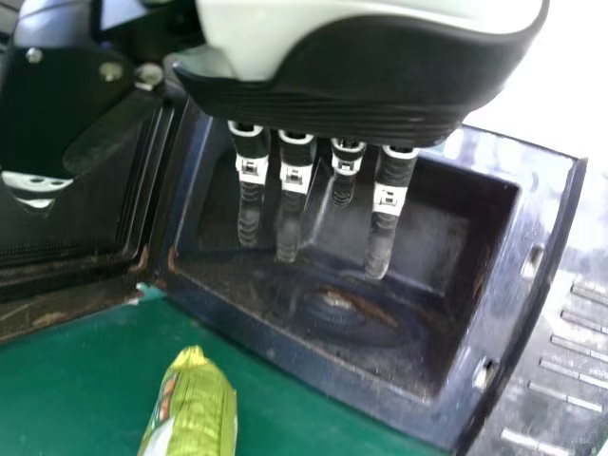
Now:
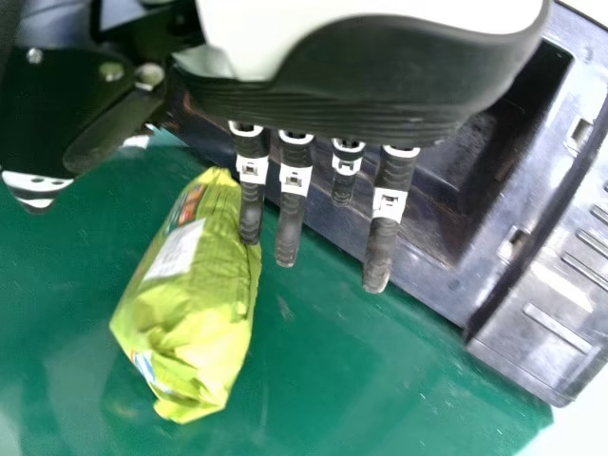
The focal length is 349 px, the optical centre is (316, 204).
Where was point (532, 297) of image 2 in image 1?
[507, 423]
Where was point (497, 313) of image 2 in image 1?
[475, 439]
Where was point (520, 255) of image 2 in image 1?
[491, 383]
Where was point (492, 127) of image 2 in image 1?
[466, 231]
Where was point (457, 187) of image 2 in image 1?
[442, 291]
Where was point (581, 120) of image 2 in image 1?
[535, 245]
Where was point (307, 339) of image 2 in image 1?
out of view
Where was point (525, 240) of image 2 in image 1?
[496, 369]
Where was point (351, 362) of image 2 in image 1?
out of view
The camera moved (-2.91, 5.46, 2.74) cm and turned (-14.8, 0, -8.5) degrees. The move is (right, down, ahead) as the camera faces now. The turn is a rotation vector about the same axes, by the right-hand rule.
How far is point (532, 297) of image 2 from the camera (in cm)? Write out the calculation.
Same point in image 1: (507, 423)
Lens distortion: too large to triangulate
Estimated depth ≈ 19.3 cm
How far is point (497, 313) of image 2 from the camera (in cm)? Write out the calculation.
Same point in image 1: (475, 439)
Lens distortion: too large to triangulate
Estimated depth ≈ 20.6 cm
